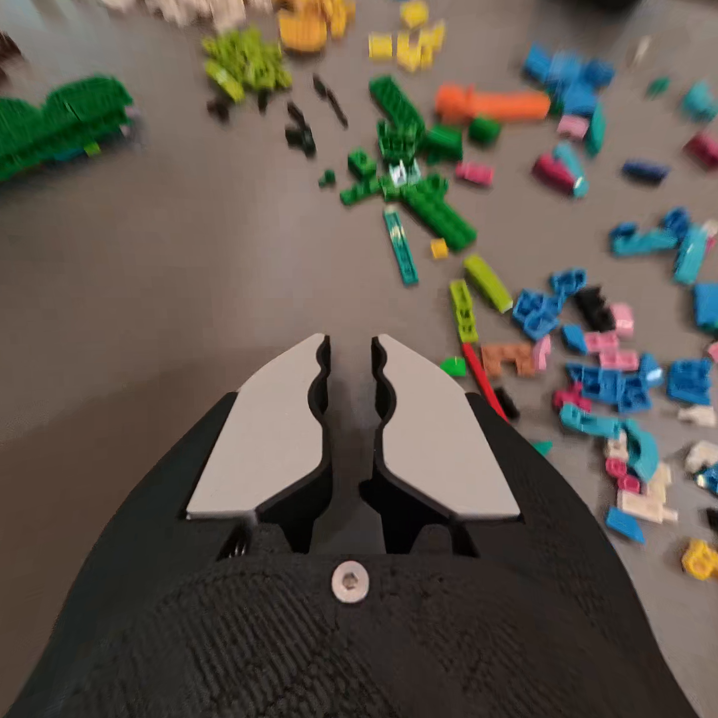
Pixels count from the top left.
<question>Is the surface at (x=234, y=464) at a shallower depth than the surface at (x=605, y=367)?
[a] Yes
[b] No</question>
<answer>[a]</answer>
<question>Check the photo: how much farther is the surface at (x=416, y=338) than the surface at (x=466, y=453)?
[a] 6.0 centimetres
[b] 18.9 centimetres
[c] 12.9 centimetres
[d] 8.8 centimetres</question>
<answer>[d]</answer>
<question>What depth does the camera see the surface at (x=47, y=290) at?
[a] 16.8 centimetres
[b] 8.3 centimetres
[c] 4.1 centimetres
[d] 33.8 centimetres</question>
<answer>[a]</answer>
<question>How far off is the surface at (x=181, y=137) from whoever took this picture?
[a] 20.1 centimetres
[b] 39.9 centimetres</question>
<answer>[a]</answer>
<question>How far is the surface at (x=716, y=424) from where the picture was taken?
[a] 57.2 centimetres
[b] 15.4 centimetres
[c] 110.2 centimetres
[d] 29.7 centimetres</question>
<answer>[b]</answer>
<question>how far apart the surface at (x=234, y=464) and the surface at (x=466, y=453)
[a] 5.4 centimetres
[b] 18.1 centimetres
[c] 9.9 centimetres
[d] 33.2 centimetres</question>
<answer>[a]</answer>
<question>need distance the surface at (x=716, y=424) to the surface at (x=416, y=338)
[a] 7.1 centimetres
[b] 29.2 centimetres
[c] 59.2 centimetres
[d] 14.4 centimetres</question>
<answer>[d]</answer>
